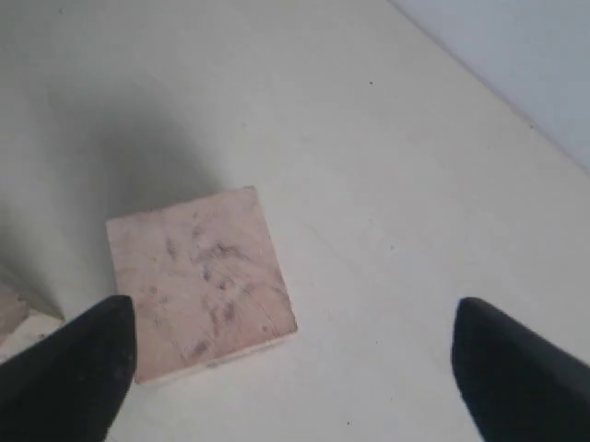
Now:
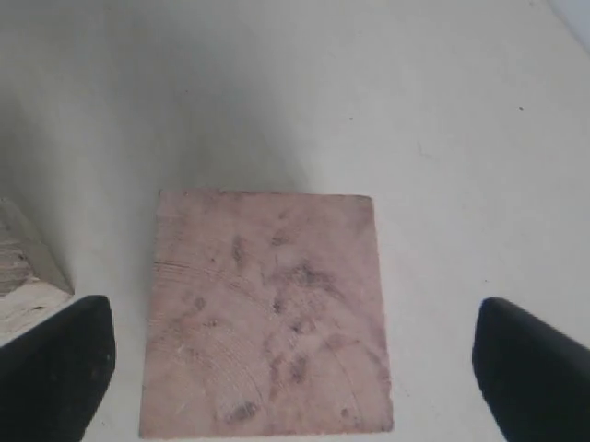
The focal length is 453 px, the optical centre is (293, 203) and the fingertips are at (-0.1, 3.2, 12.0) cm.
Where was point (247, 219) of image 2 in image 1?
[171, 225]
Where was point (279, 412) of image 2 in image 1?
[223, 341]
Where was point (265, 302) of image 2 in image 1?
[197, 276]
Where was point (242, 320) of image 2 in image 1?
[185, 292]
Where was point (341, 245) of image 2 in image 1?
[240, 224]
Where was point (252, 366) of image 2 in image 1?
[198, 318]
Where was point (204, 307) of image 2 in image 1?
[156, 291]
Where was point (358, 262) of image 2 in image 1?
[253, 233]
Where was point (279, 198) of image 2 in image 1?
[190, 204]
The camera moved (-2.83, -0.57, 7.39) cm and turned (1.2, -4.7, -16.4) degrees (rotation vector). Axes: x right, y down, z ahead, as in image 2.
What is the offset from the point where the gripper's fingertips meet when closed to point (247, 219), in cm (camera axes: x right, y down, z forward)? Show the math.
Match in image 1: (171, 225)
Lens distortion: small
Without the rotation = (171, 225) rotated by (-1.2, 4.7, 16.4) degrees = (207, 204)
Parallax in x = 207 - 247 = -40 px
Pixels from centre = 207 - 293 = -86 px
Depth = (focal length * move right - pixels from centre * move ahead) / parallax = (453 * (-2.83) - (-86) * 7.39) / (-40) = (-1281.99 - (-635.54)) / (-40) = -646.45 / (-40) = 16.2 cm
Right of the camera = (x - centre x) * depth / focal length = (247 - 293) * 16.2 / 453 = -1.6 cm
Down from the camera = (y - centre y) * depth / focal length = (219 - 203) * 16.2 / 453 = 0.6 cm
Offset = (right, down, depth) - fingertips = (-1.6, 0.6, 16.2) - (-0.1, 3.2, 12.0) = (-1.5, -2.6, 4.2) cm
Between the fingers? no
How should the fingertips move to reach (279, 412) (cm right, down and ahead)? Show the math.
Match in image 1: (223, 341)
Lens distortion: small
Without the rotation = (223, 341) rotated by (-1.2, 4.7, 16.4) degrees = (223, 329)
Parallax in y = 329 - 412 = -83 px
Pixels from centre = 329 - 203 = 126 px
Depth = (focal length * move down - pixels from centre * move ahead) / parallax = (453 * (-0.57) - 126 * 7.39) / (-83) = (-258.21 - 931.14) / (-83) = -1189.35 / (-83) = 14.3 cm
Right of the camera = (x - centre x) * depth / focal length = (279 - 293) * 14.3 / 453 = -0.4 cm
Down from the camera = (y - centre y) * depth / focal length = (412 - 203) * 14.3 / 453 = 6.6 cm
Offset = (right, down, depth) - fingertips = (-0.4, 6.6, 14.3) - (-0.1, 3.2, 12.0) = (-0.3, 3.4, 2.3) cm
Between the fingers? no
